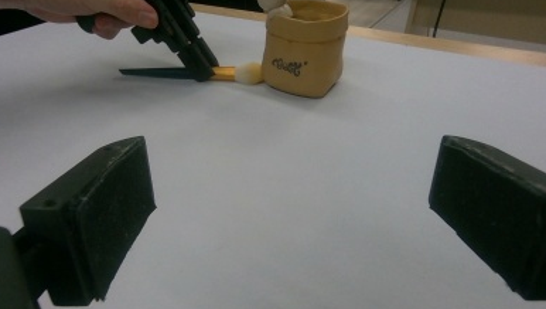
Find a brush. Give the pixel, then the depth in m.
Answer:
(183, 72), 0.360 m

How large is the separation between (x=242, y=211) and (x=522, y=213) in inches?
6.42

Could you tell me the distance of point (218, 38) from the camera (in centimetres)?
46.0

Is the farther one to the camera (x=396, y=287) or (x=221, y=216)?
(x=221, y=216)

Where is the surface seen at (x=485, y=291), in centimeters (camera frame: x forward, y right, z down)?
(15.9, 11.1, 7.1)

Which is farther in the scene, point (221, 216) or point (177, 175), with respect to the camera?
point (177, 175)

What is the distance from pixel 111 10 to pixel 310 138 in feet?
0.733

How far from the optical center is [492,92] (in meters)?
0.308

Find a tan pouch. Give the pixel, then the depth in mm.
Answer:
(304,48), 288 mm

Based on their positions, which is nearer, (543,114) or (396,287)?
(396,287)

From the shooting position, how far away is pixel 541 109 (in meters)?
0.281

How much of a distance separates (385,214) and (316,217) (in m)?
0.045

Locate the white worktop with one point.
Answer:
(310,186)

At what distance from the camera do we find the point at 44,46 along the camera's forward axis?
1.519ft

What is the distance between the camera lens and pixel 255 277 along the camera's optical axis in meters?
0.172

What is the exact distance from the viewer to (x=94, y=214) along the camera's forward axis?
0.208 ft

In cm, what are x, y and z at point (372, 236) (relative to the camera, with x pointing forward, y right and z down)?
(18.9, 6.1, 5.0)

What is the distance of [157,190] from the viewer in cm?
22.7

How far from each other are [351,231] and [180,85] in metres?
0.257

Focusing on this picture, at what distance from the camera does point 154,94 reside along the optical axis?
33.9cm
